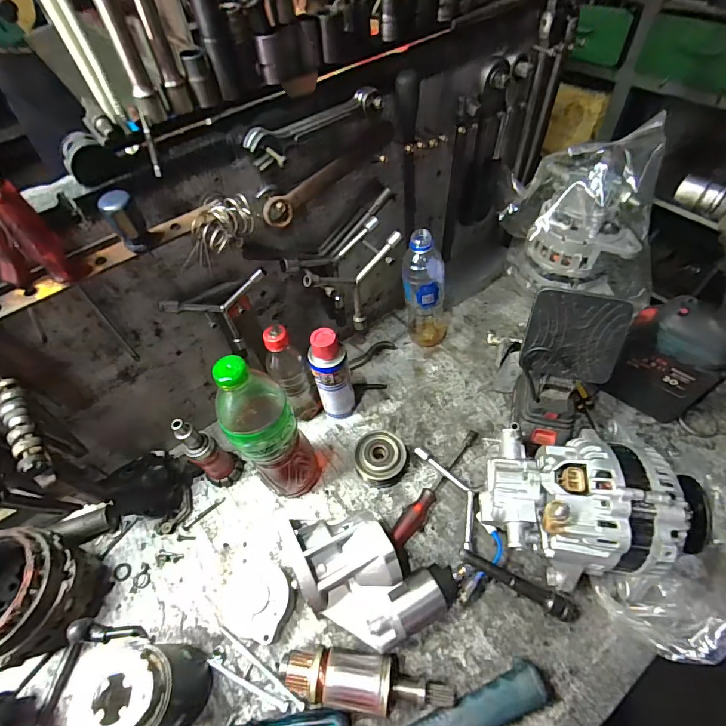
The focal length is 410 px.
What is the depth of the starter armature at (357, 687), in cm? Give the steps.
Opposite edges: (278, 670), (456, 695)
Actual size ≈ 18.8 cm
Size in the image = √((456 − 278)² + (695 − 670)²) = 180 px
Depth = focal length × actual size ÷ size in the image = 410 × 18.8 ÷ 180 = 42.8 cm
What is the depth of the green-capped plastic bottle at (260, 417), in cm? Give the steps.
Opposite edges: (225, 355), (298, 497)
Actual size ≈ 18.9 cm
Size in the image = √((298 − 225)² + (497 − 355)²) = 160 px
Depth = focal length × actual size ÷ size in the image = 410 × 18.9 ÷ 160 = 48.4 cm
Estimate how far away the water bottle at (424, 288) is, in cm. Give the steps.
Opposite edges: (421, 229), (426, 348)
Actual size ≈ 18.8 cm
Size in the image = √((426 − 421)² + (348 − 229)²) = 119 px
Depth = focal length × actual size ÷ size in the image = 410 × 18.8 ÷ 119 = 64.8 cm
